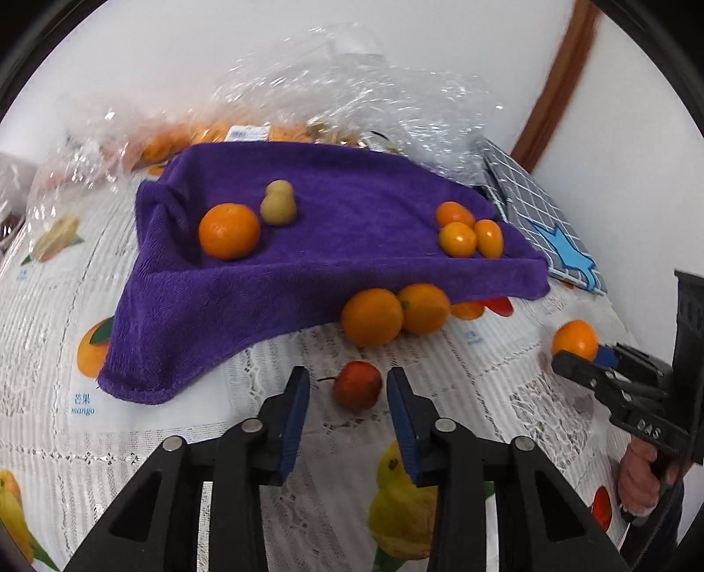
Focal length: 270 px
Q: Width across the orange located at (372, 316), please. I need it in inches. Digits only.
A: 1.3
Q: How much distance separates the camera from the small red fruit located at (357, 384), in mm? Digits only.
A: 115
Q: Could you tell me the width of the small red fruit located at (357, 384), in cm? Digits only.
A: 2.1
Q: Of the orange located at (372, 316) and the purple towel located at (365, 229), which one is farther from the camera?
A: purple towel
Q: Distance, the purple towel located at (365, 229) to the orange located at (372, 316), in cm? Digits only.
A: 11.4
